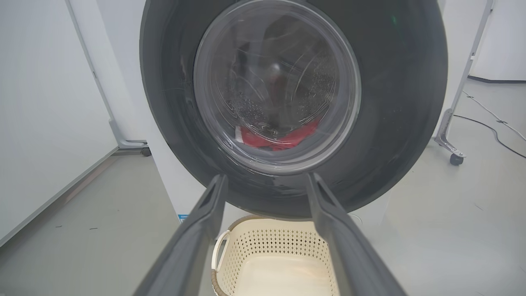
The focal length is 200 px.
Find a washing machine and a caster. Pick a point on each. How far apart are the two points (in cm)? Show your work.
Washing machine: at (294, 84), depth ≈ 43.0 cm
Caster: at (455, 159), depth ≈ 89.3 cm
Offset in the image plane ≈ 84.2 cm
Depth offset = 89.3 - 43.0 = 46.3 cm
Straight-line distance = √(offset in the image plane² + depth offset²) = √(84.2² + 46.3²) = 96.1 cm
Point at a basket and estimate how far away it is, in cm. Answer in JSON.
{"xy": [273, 261], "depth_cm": 56.1}
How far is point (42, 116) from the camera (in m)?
0.796
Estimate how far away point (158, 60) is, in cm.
35.9
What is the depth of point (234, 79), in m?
0.438
